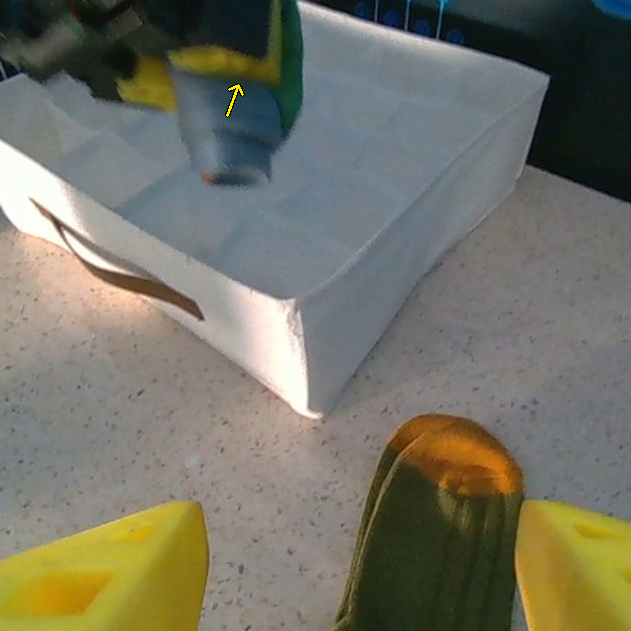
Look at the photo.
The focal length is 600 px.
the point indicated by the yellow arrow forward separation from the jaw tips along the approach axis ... 19.4 centimetres
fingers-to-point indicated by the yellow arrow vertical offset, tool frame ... up by 4.7 centimetres
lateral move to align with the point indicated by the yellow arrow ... left by 5.0 centimetres
